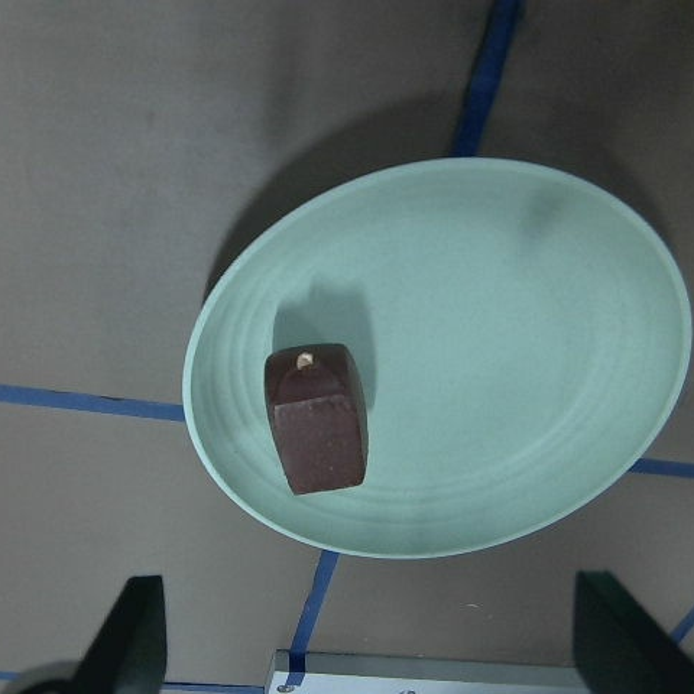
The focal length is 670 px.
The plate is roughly 191 mm across.
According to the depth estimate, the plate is 266 mm from the camera.
